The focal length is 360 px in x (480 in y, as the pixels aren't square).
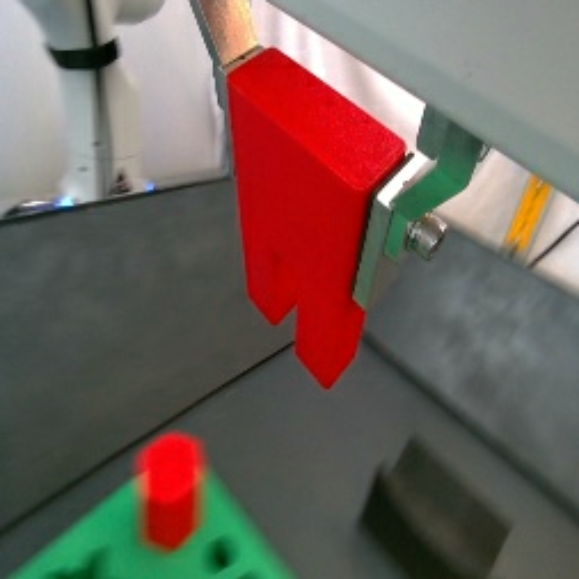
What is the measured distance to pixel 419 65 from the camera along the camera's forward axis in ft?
0.23

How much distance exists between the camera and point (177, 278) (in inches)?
18.06

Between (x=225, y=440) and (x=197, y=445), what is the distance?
3.3 cm

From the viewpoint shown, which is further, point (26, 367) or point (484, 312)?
point (484, 312)

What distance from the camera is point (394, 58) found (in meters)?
0.07

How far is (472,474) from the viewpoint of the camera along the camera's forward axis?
0.47 meters

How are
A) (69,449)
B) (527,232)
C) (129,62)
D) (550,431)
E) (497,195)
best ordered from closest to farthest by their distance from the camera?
(69,449)
(550,431)
(527,232)
(497,195)
(129,62)

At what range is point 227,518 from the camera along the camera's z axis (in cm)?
31.5

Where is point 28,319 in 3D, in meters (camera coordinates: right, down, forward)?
(-0.261, 0.022, 0.349)

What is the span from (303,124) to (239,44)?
0.135ft

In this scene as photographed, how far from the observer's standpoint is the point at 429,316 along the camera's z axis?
1.909 feet

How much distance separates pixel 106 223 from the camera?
0.41 m

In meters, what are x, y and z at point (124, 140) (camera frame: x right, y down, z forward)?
(-0.260, -0.176, 0.557)

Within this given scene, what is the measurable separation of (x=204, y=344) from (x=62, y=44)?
34.9cm

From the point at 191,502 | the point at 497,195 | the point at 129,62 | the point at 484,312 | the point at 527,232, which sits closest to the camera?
the point at 191,502

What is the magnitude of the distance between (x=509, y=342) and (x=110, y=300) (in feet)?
1.78

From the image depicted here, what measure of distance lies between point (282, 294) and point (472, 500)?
341 millimetres

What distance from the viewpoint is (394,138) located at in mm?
111

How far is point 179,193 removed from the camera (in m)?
0.48

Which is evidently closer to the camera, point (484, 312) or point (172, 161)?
point (484, 312)

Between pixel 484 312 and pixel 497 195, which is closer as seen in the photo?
pixel 484 312

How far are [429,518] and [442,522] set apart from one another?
0.050 ft

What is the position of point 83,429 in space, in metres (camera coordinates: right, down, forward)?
(-0.216, 0.110, 0.368)
